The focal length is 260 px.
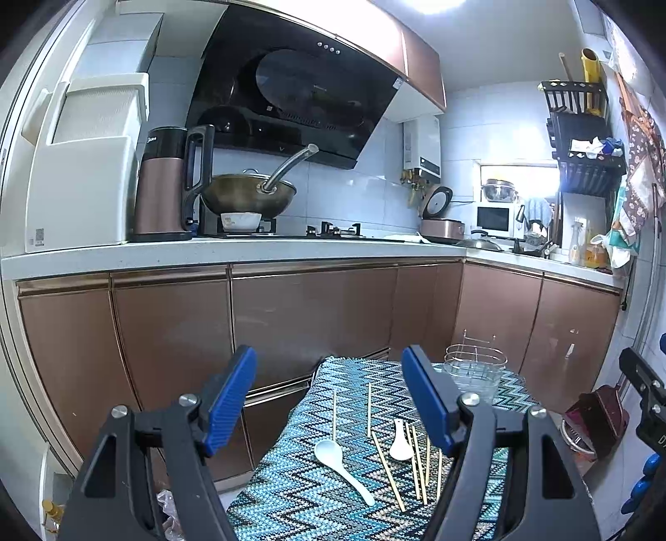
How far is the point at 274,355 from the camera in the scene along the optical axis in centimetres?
61.4

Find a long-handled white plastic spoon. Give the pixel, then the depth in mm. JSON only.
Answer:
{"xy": [339, 459], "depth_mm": 353}

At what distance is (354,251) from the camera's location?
0.703m

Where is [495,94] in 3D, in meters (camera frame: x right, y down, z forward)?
(1.289, -1.445, 1.260)

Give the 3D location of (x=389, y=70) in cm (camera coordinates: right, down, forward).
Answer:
(27.9, -97.7, 86.7)

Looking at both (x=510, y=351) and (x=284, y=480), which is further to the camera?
(x=510, y=351)

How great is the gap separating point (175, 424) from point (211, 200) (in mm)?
743

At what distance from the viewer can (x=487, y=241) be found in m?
1.211

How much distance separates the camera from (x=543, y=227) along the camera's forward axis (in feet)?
3.606

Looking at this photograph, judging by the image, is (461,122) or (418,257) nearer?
(418,257)

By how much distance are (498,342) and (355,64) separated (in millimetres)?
1459

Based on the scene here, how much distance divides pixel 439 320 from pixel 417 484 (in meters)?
0.948

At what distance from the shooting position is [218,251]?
47.7cm

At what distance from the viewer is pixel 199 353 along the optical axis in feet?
1.604

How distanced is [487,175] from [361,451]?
6.490ft

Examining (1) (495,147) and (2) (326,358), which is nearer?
(2) (326,358)

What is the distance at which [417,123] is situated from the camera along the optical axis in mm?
1443

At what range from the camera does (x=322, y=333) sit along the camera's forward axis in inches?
27.42
